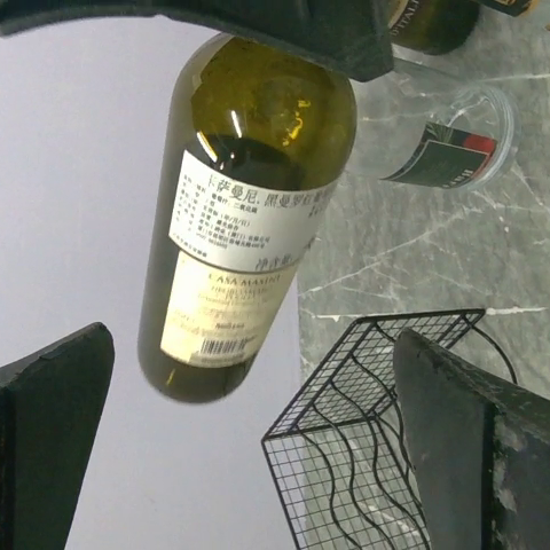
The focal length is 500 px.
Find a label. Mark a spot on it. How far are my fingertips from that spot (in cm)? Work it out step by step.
Where the fingertips would meet: at (252, 336), depth: about 14.9 cm
Label: at (225, 303), depth: about 22.6 cm
Forward = object depth - fingertip depth = 22.6 - 14.9 = 7.7 cm
Right of the fingertips: about -1.6 cm
Down from the fingertips: about -0.6 cm
Distance = sqrt(forward^2 + right^2 + down^2) = sqrt(7.7^2 + (-1.6)^2 + (-0.6)^2) = 7.9 cm
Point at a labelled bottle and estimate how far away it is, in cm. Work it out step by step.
Location: (437, 134)
Edges: (425, 186), (441, 73)
Size in the image = sqrt((441 - 425)^2 + (186 - 73)^2) = 114 px
True size: about 8.6 cm
Depth = focal length * true size / size in the image = 500 * 8.6 / 114 = 37.7 cm
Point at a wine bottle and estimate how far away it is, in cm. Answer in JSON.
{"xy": [430, 23], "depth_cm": 43.3}
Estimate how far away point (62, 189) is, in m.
0.588
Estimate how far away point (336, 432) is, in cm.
63.0
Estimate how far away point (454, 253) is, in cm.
47.1
